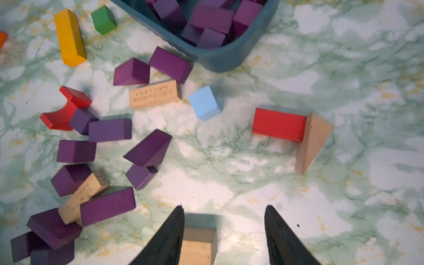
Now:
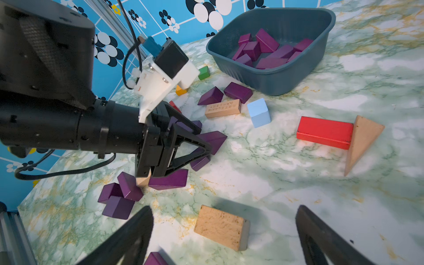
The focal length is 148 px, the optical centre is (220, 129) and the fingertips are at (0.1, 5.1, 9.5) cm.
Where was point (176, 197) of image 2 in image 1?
[129, 222]
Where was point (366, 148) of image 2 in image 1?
[317, 152]
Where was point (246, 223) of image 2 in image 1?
[213, 240]
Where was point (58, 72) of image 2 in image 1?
out of view
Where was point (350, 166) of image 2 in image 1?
[305, 167]
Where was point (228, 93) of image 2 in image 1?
[156, 67]
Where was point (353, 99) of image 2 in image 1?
[305, 77]
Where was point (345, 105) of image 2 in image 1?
[298, 85]
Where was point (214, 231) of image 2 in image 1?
[184, 261]
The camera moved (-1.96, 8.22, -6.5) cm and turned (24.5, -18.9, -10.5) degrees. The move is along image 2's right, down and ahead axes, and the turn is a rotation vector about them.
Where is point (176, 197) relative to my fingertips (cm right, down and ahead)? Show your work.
Same point in image 1: (129, 222)
Lens distortion: small
With the camera's turn undone = (129, 222) rotated by (-24.5, 18.9, 10.5) degrees = (140, 294)
Disparity in y = 294 − 197 = 97 px
Pixels from centre = 294 − 129 = 165 px
Depth = (focal length × move down − pixels from centre × move ahead) / disparity = (148 × 8.22 − 165 × (-6.5)) / 97 = (1216.56 − (-1072.5)) / 97 = 2289.06 / 97 = 23.6 cm
Right of the camera ≈ -7.0 cm
Down from the camera ≈ 10.2 cm
From the fingertips = (right, down, depth) − fingertips = (-7.0, 10.2, 23.6) − (0.1, 5.1, 9.5) = (-7.1, 5.1, 14.1) cm
Would the fingertips close on that exact spot? no
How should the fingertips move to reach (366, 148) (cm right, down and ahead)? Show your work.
Same point in image 1: (317, 152)
Lens distortion: small
With the camera's turn undone = (317, 152) rotated by (-24.5, 18.9, 10.5) degrees = (440, 296)
Disparity in y = 296 − 148 = 148 px
Pixels from centre = 296 − 129 = 167 px
Depth = (focal length × move down − pixels from centre × move ahead) / disparity = (148 × 8.22 − 167 × (-6.5)) / 148 = (1216.56 − (-1085.5)) / 148 = 2302.06 / 148 = 15.6 cm
Right of the camera = (x − centre x) × depth / focal length = (366 − 220) × 15.6 / 148 = 15.4 cm
Down from the camera = (y − centre y) × depth / focal length = (148 − 129) × 15.6 / 148 = 2.0 cm
From the fingertips = (right, down, depth) − fingertips = (15.4, 2.0, 15.6) − (0.1, 5.1, 9.5) = (15.3, -3.1, 6.1) cm
Would the fingertips close on that exact spot? no
